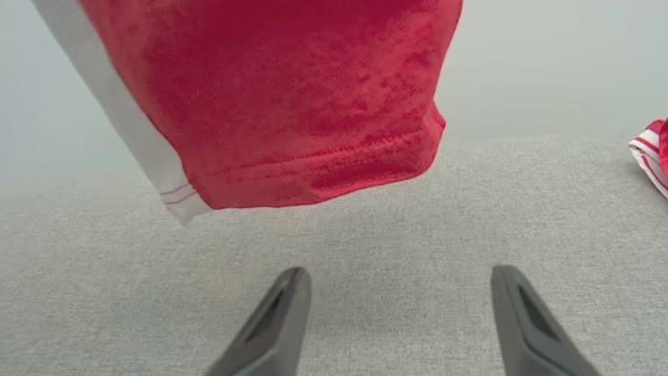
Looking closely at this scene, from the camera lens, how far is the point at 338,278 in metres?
0.27

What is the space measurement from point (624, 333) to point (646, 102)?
2.007 ft

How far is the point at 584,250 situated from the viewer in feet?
0.85

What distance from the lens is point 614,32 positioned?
0.64m

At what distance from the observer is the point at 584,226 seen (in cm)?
28.0

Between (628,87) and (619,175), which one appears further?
(628,87)

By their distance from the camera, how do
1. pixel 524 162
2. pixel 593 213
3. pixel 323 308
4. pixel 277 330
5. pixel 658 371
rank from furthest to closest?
pixel 524 162 → pixel 593 213 → pixel 323 308 → pixel 658 371 → pixel 277 330

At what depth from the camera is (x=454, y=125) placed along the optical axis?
0.73 metres

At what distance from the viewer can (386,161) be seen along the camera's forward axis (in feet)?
0.59

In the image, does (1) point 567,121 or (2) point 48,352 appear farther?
(1) point 567,121

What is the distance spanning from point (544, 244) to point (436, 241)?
0.218 ft

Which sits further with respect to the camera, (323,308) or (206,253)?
(206,253)

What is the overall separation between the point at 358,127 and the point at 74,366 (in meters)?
0.20

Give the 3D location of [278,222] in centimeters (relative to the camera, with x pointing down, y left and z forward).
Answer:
(2.5, 3.8, 34.1)

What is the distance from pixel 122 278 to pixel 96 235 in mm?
74

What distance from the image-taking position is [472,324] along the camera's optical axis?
0.737 feet

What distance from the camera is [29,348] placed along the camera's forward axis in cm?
26.7

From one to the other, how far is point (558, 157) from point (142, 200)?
354 mm

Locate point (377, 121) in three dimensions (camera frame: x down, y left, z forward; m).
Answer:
(-0.025, -0.017, 0.174)

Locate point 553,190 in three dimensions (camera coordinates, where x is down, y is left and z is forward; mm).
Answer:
(1, -162, 326)

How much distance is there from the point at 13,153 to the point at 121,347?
0.62 metres

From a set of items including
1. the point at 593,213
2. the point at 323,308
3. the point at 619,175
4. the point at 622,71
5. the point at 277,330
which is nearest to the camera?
the point at 277,330

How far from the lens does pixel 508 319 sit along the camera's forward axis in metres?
0.09
